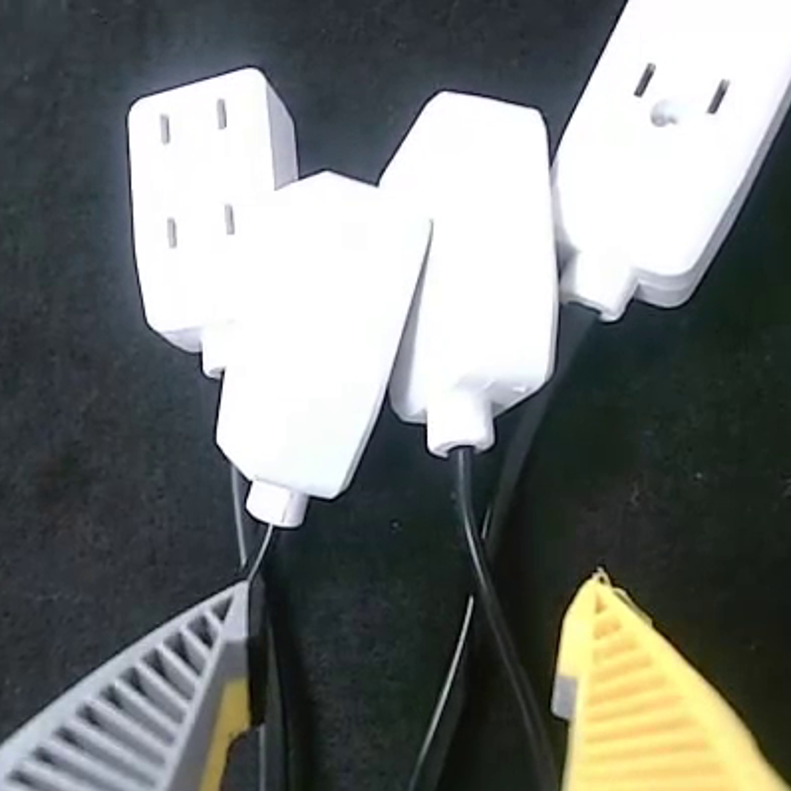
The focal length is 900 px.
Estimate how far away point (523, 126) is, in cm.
14.9
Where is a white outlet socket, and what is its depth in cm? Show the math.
Pixel: (682, 108)
Opposite edges: (581, 100), (752, 181)
Apparent size = sqrt((752 - 581)**2 + (181 - 100)**2) = 189 px
True size ~ 3.1 cm
Depth = focal length * true size / apparent size = 900 * 3.1 / 189 = 14.8 cm
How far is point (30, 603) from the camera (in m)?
0.183
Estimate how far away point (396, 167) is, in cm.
15.8
